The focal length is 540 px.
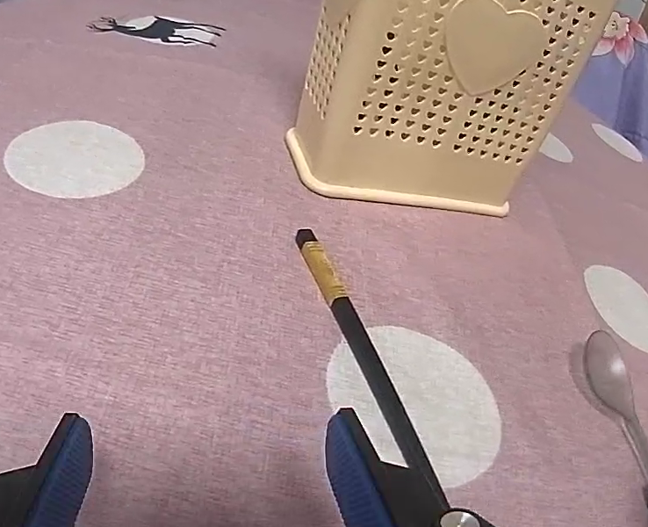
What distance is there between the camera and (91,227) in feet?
0.687

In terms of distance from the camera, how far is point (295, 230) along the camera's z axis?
246 mm

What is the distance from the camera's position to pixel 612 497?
0.187 m

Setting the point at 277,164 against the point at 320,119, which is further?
the point at 277,164

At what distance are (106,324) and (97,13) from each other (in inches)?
13.46

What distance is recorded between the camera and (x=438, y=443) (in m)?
0.183

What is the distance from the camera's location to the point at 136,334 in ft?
0.584

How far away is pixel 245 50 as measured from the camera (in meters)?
0.396

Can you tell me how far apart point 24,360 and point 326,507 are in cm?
10.9

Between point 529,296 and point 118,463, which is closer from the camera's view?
point 118,463

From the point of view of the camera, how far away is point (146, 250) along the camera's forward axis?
0.209m

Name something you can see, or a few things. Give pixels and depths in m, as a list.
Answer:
- black chopstick (371,367): 0.194 m
- table (121,310): 0.183 m
- perforated holder (446,90): 0.248 m
- spoon (615,389): 0.230 m

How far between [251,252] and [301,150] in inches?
3.41

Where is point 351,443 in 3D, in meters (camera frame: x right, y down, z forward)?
(0.006, 0.035, 0.104)

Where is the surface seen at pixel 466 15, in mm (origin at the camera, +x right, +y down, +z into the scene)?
(68, -109, 217)

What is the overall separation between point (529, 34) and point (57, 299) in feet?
0.782

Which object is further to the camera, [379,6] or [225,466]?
[379,6]

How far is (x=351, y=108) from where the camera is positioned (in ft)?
0.802
